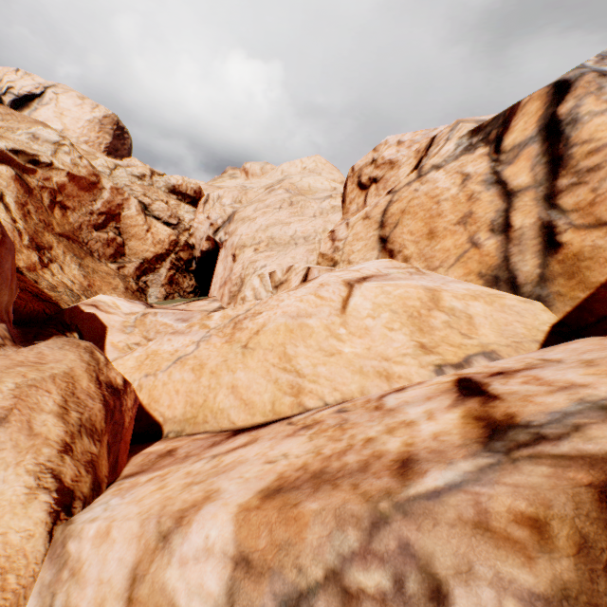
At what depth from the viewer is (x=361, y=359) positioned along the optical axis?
6.78m

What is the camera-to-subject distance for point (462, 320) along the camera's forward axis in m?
7.00

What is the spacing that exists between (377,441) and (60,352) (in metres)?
4.76

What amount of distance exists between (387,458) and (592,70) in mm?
10872

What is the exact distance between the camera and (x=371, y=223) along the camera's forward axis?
12117mm

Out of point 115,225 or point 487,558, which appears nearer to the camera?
point 487,558

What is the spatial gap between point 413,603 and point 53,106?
377ft

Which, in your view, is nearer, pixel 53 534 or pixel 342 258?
pixel 53 534

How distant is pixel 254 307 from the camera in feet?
30.9

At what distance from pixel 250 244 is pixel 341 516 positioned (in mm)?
15042

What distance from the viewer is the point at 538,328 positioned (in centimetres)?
647

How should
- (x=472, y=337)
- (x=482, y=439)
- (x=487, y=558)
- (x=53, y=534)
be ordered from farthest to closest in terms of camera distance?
(x=472, y=337), (x=53, y=534), (x=482, y=439), (x=487, y=558)

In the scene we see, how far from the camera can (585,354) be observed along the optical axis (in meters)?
3.64

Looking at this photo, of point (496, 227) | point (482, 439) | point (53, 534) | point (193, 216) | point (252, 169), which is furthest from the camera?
point (252, 169)

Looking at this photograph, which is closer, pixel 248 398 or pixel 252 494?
pixel 252 494

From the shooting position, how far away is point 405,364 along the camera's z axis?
21.2 feet

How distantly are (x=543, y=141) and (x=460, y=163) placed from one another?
240 cm

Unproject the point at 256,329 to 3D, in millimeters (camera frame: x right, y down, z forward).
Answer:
(-1279, 710, 8266)

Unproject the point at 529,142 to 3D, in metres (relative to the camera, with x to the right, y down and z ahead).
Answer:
(6.21, -4.41, 8.33)

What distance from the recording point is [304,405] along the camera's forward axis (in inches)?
245

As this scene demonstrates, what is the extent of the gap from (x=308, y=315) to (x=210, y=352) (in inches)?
112

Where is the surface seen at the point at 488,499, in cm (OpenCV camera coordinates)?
(104, 110, 171)

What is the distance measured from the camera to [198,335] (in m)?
9.30
